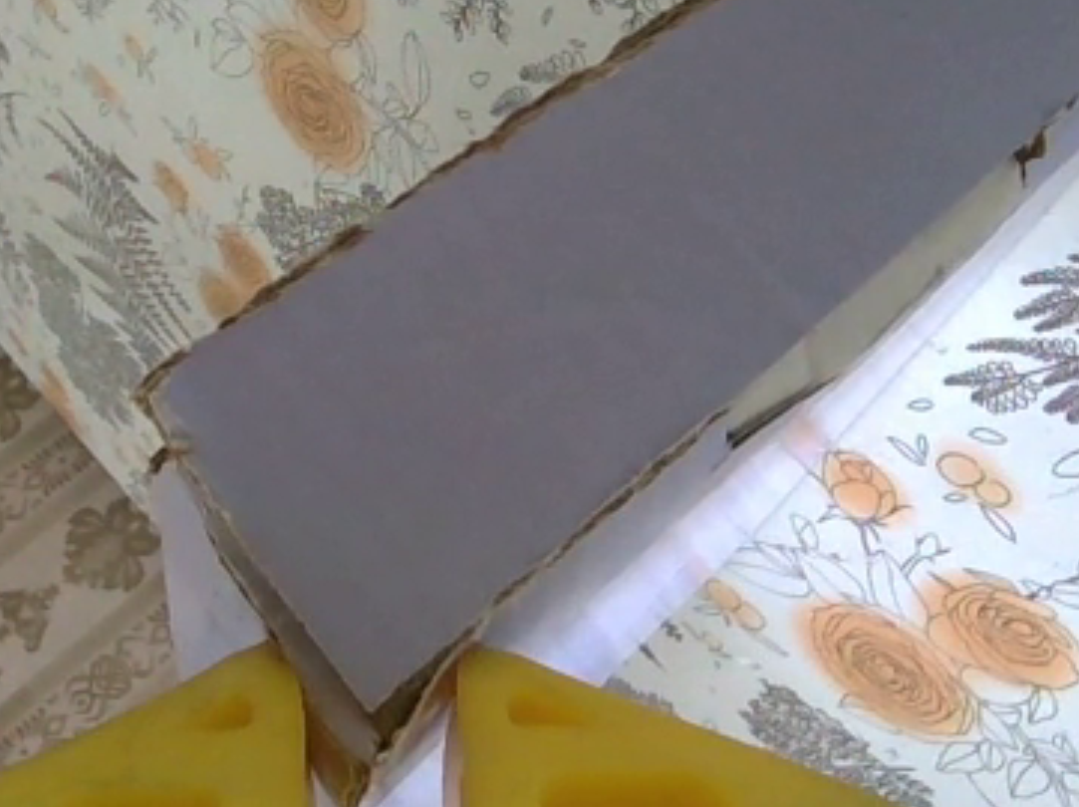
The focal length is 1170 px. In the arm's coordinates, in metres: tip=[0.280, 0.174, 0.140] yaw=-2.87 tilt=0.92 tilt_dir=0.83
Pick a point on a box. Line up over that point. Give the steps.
Box: pixel (464, 431)
Where the gripper would land: (538, 568)
Gap right in the picture: about -0.006 m
Gap up in the picture: about 0.018 m
Picture right, in the arm's axes = (cos(yaw), sin(yaw)) = (cos(-2.87), sin(-2.87)) = (-0.963, -0.268)
Picture up, in the arm's axes = (-sin(yaw), cos(yaw)) = (0.268, -0.963)
Move = gap right * picture right + gap up * picture up = -0.006 * (-0.963, -0.268) + 0.018 * (0.268, -0.963) = (0.011, -0.016) m
Goal = tip + move = (0.280, 0.174) + (0.011, -0.016) = (0.291, 0.158) m
Length of the move = sqrt(0.011^2 + (-0.016)^2) = 0.019 m
Lined up already (within 0.02 m)? 0.019 < 0.02, so yes
